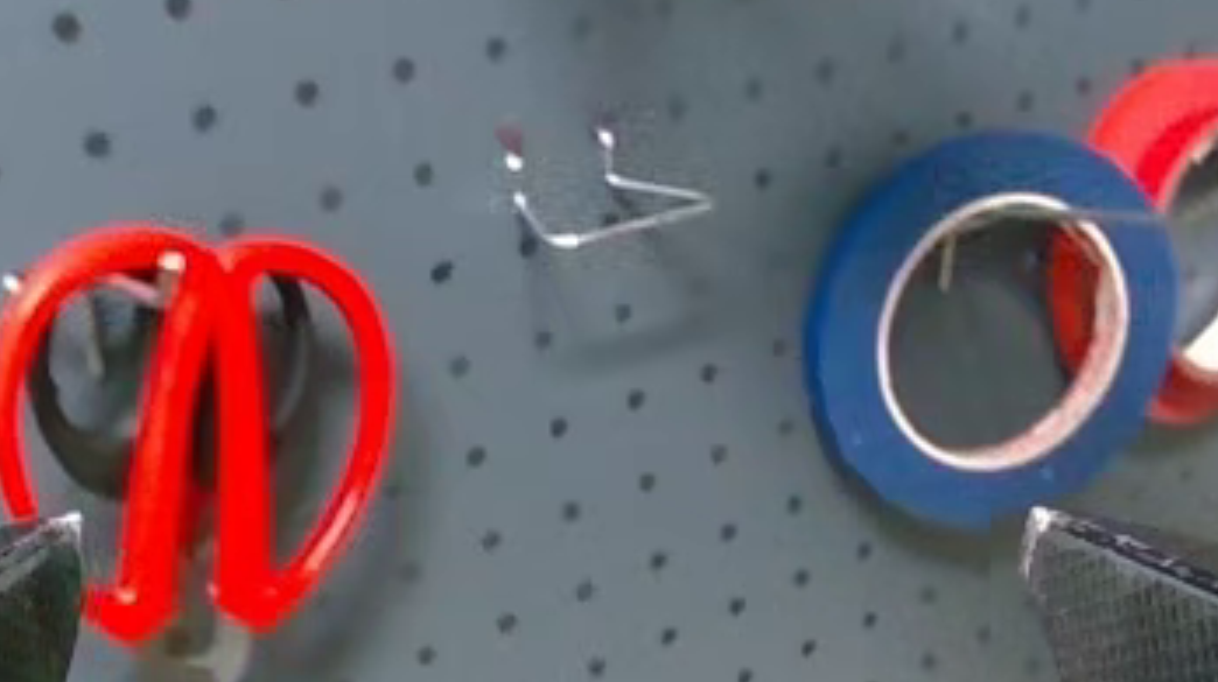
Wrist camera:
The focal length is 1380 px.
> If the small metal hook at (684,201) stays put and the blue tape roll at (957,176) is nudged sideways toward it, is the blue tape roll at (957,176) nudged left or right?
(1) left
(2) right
1
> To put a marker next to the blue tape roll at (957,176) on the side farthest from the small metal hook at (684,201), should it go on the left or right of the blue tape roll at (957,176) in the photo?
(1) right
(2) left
1
